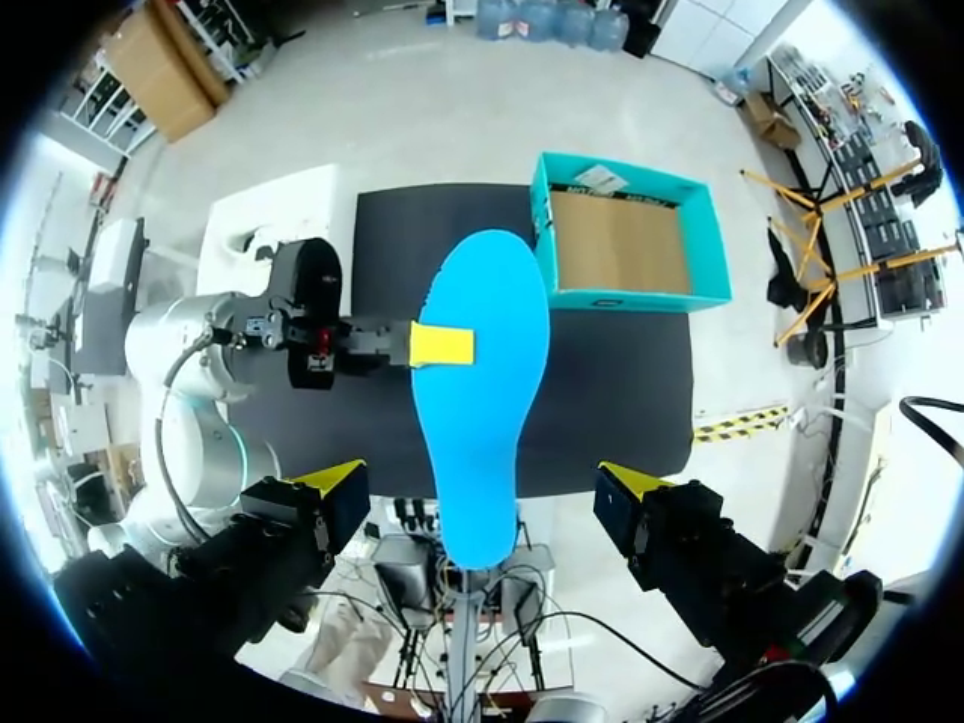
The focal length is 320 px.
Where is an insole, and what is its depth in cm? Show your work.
Position in the image: (479, 392)
Endpoints: (413, 392), (531, 405)
Span in pixels = √((531 − 413)² + (405 − 392)²) = 119 px
Actual span ≈ 7.9 cm
Depth = focal length × actual span ÷ span in pixels = 320 × 7.9 ÷ 119 = 21.2 cm
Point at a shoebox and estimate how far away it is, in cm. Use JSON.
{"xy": [625, 243], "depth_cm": 66.1}
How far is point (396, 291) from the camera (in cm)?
65.7
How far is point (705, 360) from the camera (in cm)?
144.4
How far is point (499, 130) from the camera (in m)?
1.465
